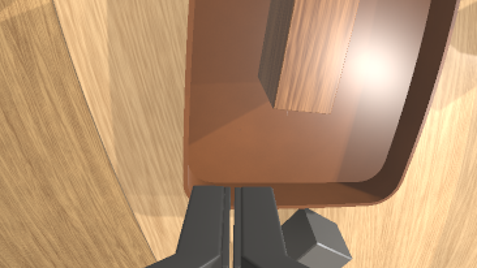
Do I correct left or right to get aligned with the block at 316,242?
right
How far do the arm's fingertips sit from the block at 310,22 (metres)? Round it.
0.10
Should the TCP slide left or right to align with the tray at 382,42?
right
